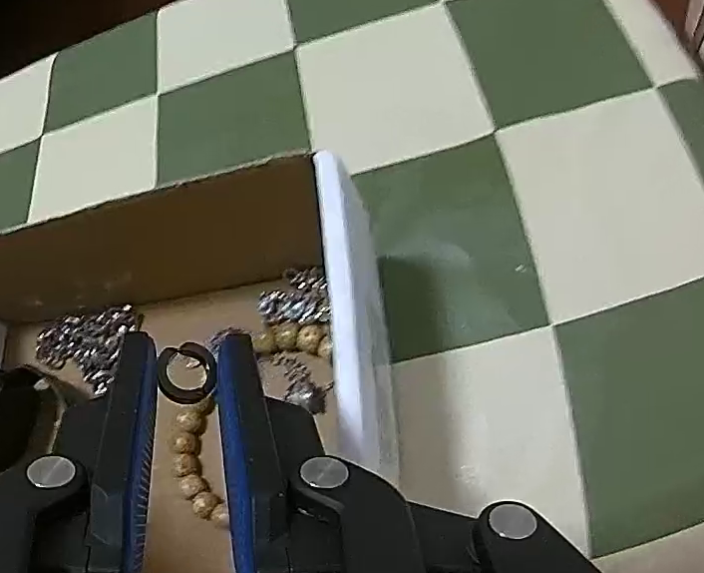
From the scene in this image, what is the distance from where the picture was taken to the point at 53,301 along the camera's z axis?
231mm

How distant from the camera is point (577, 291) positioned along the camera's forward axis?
205mm

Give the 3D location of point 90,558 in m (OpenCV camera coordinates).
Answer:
(-0.029, 0.034, 0.064)

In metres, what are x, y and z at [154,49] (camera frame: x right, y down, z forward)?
(-0.104, -0.128, 0.303)

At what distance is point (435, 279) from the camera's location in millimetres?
220

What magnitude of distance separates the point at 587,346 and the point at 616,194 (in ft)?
0.190

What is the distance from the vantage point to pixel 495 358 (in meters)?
0.204

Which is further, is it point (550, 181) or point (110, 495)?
point (550, 181)

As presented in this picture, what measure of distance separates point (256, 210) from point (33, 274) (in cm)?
9.4

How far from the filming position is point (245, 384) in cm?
10.2

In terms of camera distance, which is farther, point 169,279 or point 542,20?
point 542,20

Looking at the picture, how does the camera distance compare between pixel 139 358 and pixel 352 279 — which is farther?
pixel 352 279

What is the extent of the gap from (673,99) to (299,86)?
0.547 ft

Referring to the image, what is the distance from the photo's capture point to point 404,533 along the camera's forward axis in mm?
70

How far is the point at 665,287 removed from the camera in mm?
197

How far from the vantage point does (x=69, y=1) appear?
3.552 ft

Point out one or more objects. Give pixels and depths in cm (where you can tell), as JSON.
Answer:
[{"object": "wooden bead bracelet", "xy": [190, 461]}, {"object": "open cardboard box", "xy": [91, 247], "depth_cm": 19.7}, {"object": "black watch", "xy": [16, 411], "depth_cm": 21.6}, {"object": "small dark ring", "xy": [187, 373]}]

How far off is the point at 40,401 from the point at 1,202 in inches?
4.93
